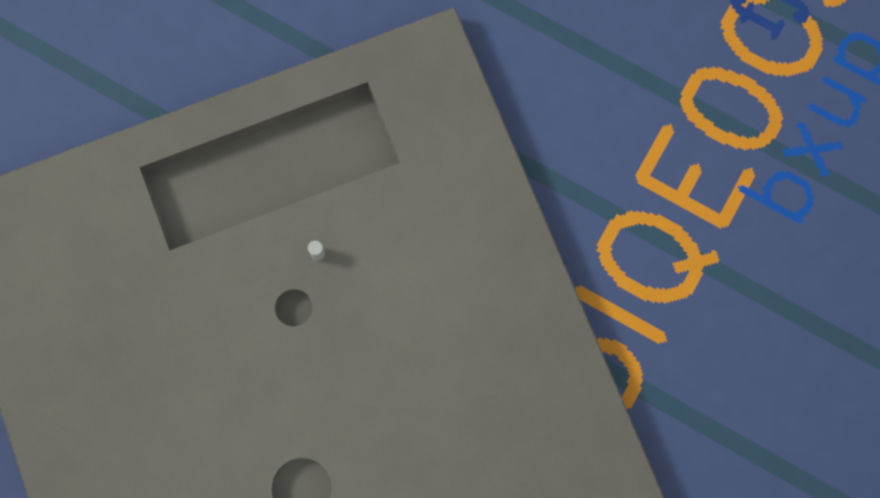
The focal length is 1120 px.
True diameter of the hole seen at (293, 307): 1 cm
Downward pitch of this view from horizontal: 79°
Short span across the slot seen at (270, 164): 3 cm
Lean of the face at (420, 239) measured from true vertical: 90°
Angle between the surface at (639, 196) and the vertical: 90°
